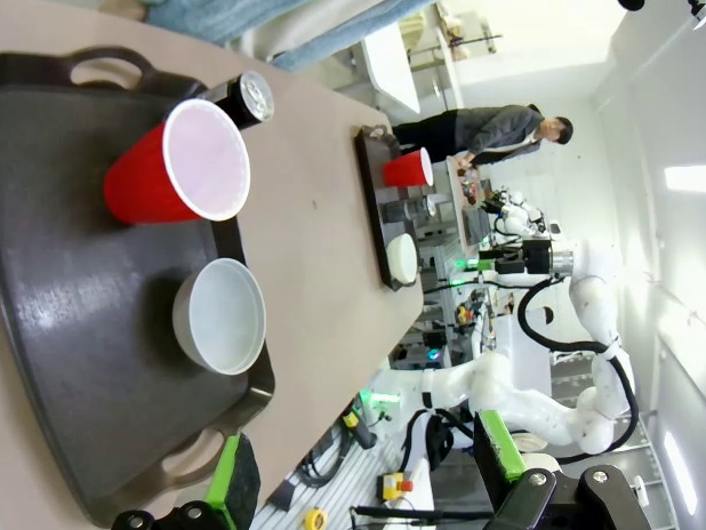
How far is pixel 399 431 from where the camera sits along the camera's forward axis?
1.215 m

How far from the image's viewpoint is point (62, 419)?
25.8 centimetres

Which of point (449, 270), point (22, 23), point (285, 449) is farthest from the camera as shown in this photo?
point (449, 270)

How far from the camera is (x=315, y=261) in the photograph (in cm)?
68.2

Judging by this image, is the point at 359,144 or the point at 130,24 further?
the point at 359,144

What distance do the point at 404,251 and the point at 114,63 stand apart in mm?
806

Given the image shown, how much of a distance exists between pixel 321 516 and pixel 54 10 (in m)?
0.989

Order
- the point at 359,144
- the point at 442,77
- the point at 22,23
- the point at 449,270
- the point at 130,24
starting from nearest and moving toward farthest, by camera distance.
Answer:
the point at 22,23 < the point at 130,24 < the point at 359,144 < the point at 449,270 < the point at 442,77

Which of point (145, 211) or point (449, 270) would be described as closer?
point (145, 211)

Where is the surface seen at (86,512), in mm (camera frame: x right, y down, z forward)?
(-209, 195, 236)

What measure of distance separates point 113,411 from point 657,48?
4147mm

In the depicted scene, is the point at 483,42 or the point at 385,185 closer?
the point at 385,185

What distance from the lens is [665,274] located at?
321.6cm

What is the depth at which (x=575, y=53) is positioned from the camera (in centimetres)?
353.9

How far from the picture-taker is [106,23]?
32.3cm

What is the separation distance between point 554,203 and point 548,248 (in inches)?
165.93

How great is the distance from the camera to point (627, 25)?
2.897 meters

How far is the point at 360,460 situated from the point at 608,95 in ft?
15.362

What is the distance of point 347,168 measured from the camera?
0.864 m

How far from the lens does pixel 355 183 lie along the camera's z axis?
2.936 ft

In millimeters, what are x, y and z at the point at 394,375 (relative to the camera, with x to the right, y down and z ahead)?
(120, 314, 1151)

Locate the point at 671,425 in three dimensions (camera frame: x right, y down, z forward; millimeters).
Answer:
(3167, 1555, 3013)

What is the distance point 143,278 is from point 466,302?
2.677 meters
